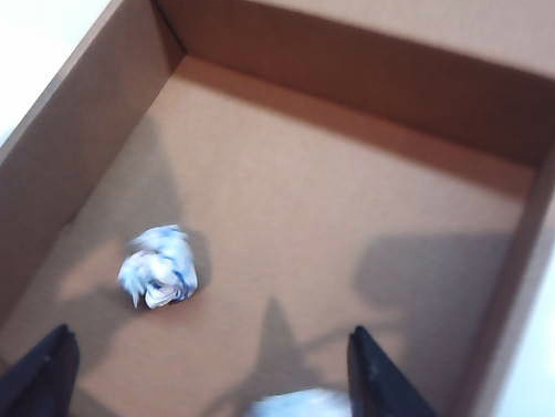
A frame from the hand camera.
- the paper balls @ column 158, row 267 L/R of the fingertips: Left.
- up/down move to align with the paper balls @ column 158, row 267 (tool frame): 0.076 m down.
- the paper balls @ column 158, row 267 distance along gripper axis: 0.097 m.
